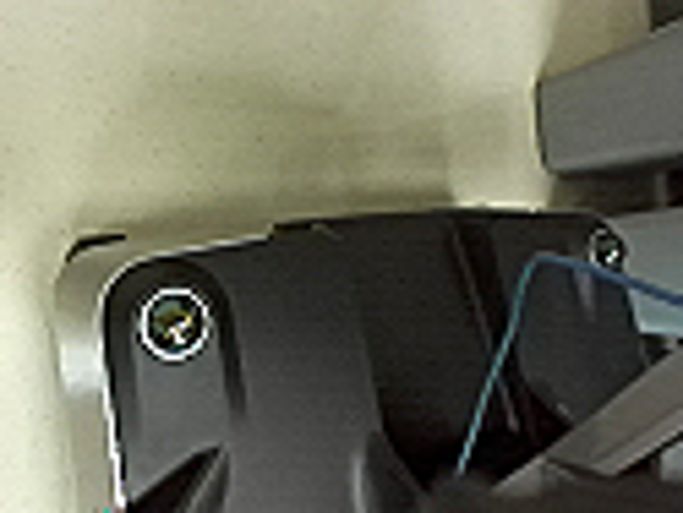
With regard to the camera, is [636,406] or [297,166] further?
[297,166]

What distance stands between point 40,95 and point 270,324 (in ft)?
1.39

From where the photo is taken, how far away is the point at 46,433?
0.55 meters

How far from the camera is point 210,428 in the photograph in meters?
0.37

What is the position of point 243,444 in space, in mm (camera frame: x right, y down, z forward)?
(-77, 148, 384)

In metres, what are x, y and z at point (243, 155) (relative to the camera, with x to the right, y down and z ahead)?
(-0.142, -0.146, 0.705)

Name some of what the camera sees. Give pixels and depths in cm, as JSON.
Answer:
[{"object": "pale speckled floor", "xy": [112, 122], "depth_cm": 60.8}]

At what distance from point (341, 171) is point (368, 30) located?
255mm

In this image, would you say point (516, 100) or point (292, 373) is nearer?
point (292, 373)

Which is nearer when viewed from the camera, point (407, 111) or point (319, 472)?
point (319, 472)

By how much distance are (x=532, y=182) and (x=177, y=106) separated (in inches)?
29.10

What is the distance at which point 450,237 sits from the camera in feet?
1.94

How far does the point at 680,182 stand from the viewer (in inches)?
48.31

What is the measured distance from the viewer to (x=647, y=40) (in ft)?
2.97

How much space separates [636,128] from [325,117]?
564 mm

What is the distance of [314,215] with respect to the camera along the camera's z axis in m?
0.77

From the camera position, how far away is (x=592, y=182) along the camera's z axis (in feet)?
3.84

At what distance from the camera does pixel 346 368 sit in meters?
0.44
